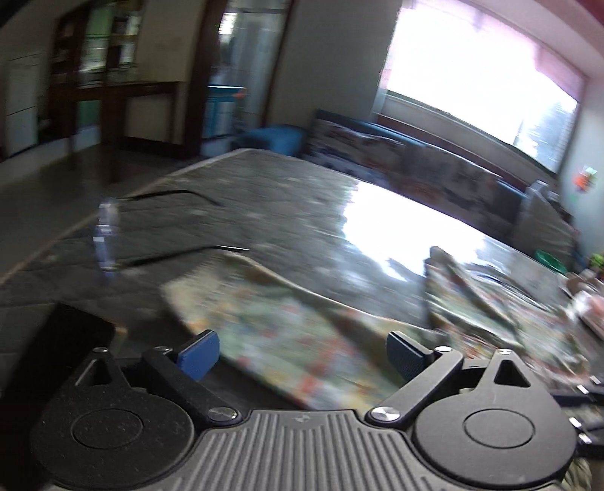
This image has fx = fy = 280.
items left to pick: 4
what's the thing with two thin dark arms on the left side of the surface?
a pair of glasses
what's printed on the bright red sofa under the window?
the sofa is blue, not red
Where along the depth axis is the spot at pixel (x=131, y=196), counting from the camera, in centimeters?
34cm
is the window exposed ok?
No, it's blown out to white and leaves a bright glare on the surface in front of it.
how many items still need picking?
There are 4 items left to pick.
